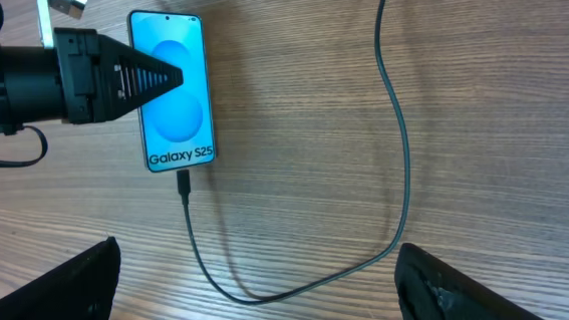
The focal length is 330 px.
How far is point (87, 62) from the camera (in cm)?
23.0
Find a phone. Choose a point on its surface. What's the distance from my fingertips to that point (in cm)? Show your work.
Where the fingertips would meet: at (257, 257), depth: about 9.5 cm
Phone: at (166, 33), depth: about 29.4 cm
Ahead = object depth - fingertip depth = 29.4 - 9.5 = 19.9 cm
Right of the fingertips: about -8.3 cm
Down from the fingertips: about -13.0 cm
Total distance = sqrt(ahead^2 + right^2 + down^2) = sqrt(19.9^2 + (-8.3)^2 + (-13.0)^2) = 25.2 cm
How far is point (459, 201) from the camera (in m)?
0.264
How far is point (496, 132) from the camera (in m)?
0.251
